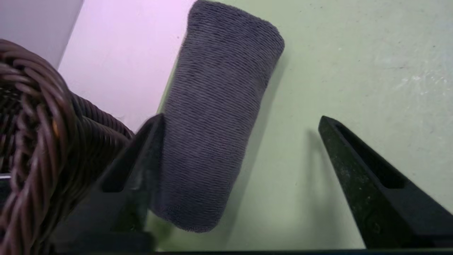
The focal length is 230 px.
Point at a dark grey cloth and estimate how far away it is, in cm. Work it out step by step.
Pixel: (233, 45)
Edges: (165, 102), (250, 133)
Apparent size = sqrt((250 - 165)^2 + (133 - 102)^2) = 90 px
Real size ≈ 5.1 cm
Depth = focal length * real size / apparent size = 230 * 5.1 / 90 = 13.0 cm
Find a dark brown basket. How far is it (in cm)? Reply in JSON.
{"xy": [63, 139], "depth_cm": 8.7}
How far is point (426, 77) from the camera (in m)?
0.122
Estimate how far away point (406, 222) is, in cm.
6.5
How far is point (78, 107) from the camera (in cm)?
10.9
